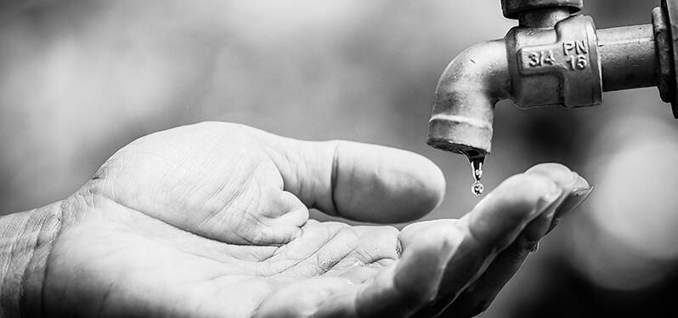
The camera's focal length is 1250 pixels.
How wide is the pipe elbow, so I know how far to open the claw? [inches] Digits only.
0.9
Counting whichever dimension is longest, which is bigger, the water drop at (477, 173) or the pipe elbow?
pipe elbow
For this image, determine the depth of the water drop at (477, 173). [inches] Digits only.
19.0
